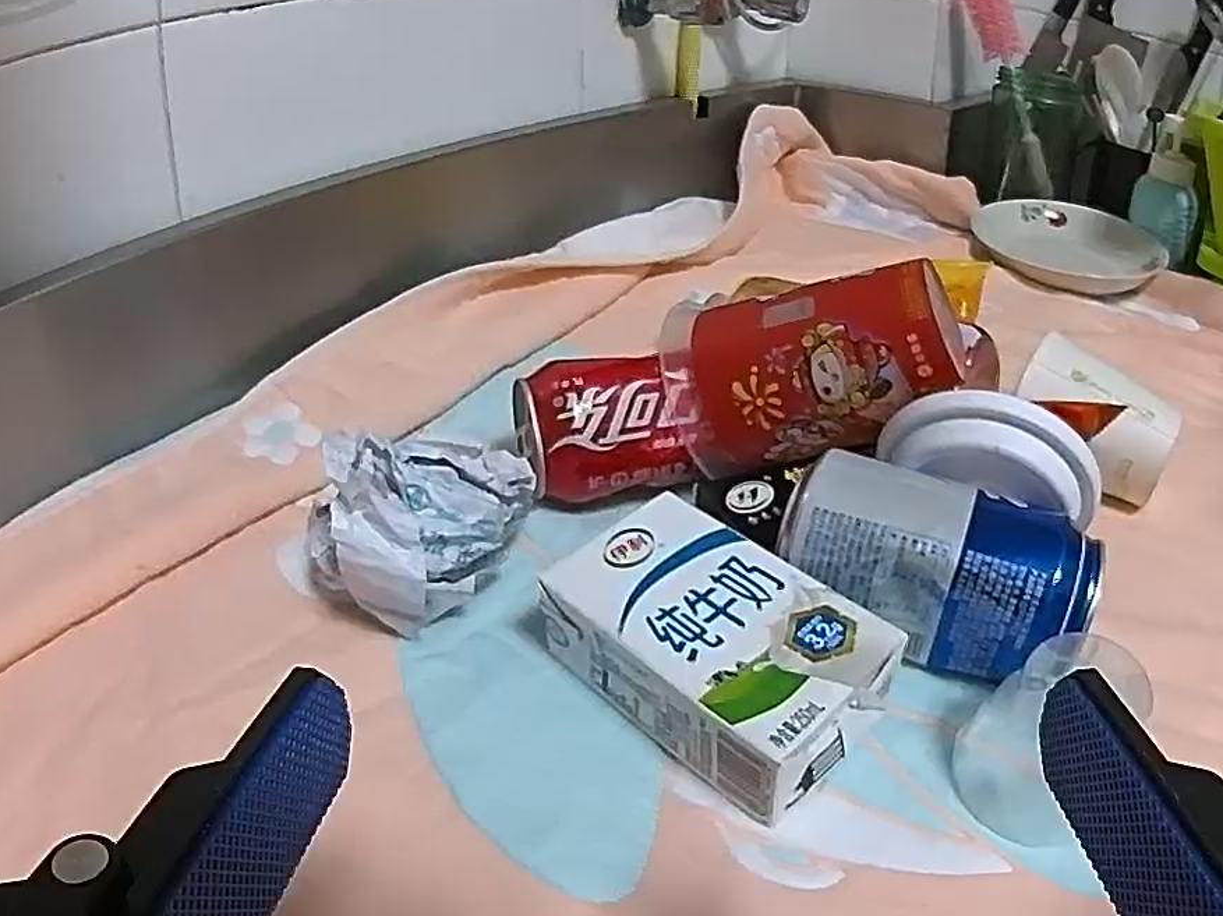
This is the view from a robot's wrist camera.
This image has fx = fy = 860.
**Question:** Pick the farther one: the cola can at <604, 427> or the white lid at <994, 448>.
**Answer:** cola can

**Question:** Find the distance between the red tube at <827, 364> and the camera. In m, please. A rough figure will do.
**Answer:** 0.34

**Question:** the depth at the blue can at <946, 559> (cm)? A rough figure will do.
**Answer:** 27

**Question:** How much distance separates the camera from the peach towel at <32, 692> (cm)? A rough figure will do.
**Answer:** 25

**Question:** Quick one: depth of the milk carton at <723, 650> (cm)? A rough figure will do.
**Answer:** 26

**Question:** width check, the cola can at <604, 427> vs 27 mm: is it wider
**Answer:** Yes

